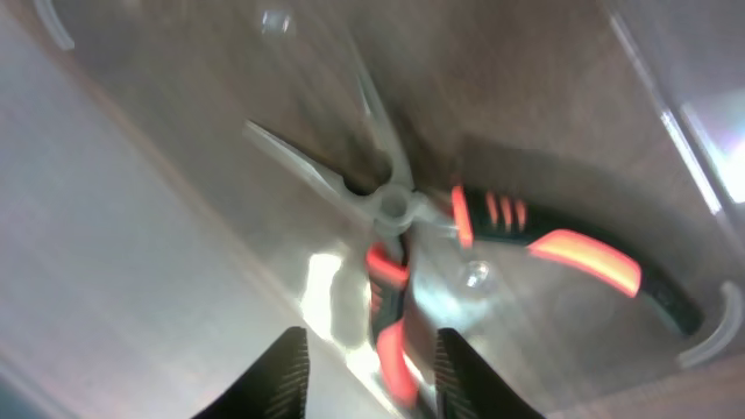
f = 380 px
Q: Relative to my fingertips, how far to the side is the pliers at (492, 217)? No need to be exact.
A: That's 4 cm right.
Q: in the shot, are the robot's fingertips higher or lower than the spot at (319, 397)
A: In the shot, the robot's fingertips appear higher than the spot at (319, 397).
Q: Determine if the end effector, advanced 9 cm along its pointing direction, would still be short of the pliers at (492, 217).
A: No.
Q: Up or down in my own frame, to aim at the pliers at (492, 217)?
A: Up, toward the pliers at (492, 217).
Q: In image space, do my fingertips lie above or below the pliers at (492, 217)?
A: The fingertips appear below the pliers at (492, 217) in the frame.
